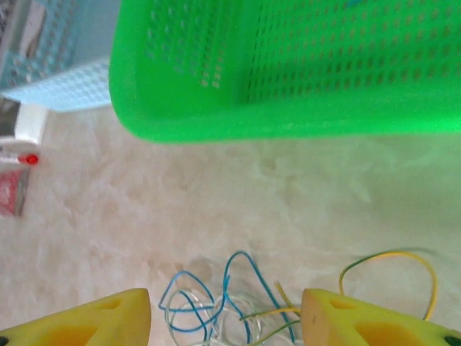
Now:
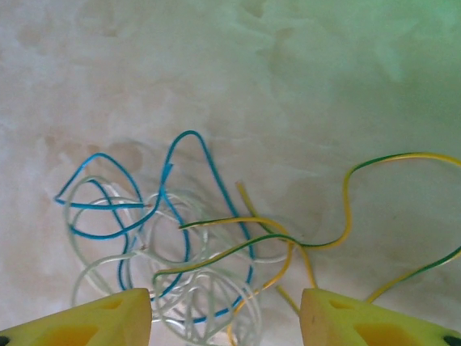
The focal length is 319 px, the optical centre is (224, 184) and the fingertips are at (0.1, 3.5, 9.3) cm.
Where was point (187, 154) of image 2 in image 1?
[240, 265]
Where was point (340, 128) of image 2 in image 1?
[337, 239]
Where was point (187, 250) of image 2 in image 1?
[248, 336]
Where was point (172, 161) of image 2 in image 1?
[230, 271]
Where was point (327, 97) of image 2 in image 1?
[325, 218]
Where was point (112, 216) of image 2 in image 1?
[196, 315]
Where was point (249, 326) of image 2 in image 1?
out of view
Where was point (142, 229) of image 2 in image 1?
[216, 323]
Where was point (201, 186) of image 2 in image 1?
[252, 287]
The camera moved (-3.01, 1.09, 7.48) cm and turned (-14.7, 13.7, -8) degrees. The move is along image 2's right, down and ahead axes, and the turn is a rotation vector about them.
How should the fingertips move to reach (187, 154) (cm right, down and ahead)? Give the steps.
Same point in image 1: (240, 265)
Lens distortion: small
Corrected for the turn = (240, 265) rotated by (14.7, -13.7, 8) degrees = (158, 178)
Parallax in x = 158 - 187 = -29 px
Pixels from centre = 158 - 224 = -66 px
Depth = (focal length · move right - pixels from centre · move ahead) / parallax = (319 · (-3.01) - (-66) · 7.48) / (-29) = (-960.19 - (-493.68)) / (-29) = -466.51 / (-29) = 16.1 cm
Right of the camera = (x - centre x) · depth / focal length = (187 - 224) · 16.1 / 319 = -1.9 cm
Down from the camera = (y - centre y) · depth / focal length = (154 - 184) · 16.1 / 319 = -1.5 cm
Offset = (right, down, depth) - fingertips = (-1.9, -1.5, 16.1) - (0.1, 3.5, 9.3) = (-2.0, -5.0, 6.8) cm
Would the fingertips close on that exact spot? no
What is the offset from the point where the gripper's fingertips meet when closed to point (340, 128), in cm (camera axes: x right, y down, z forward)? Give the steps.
Same point in image 1: (337, 239)
Lens distortion: small
Corrected for the turn = (337, 239) rotated by (14.7, -13.7, 8) degrees = (253, 165)
Parallax in x = 253 - 340 = -87 px
Pixels from centre = 253 - 224 = 29 px
Depth = (focal length · move right - pixels from centre · move ahead) / parallax = (319 · (-3.01) - 29 · 7.48) / (-87) = (-960.19 - 216.92) / (-87) = -1177.11 / (-87) = 13.5 cm
Right of the camera = (x - centre x) · depth / focal length = (340 - 224) · 13.5 / 319 = 4.9 cm
Down from the camera = (y - centre y) · depth / focal length = (128 - 184) · 13.5 / 319 = -2.4 cm
Offset = (right, down, depth) - fingertips = (4.9, -2.4, 13.5) - (0.1, 3.5, 9.3) = (4.8, -5.9, 4.2) cm
Would the fingertips close on that exact spot? no
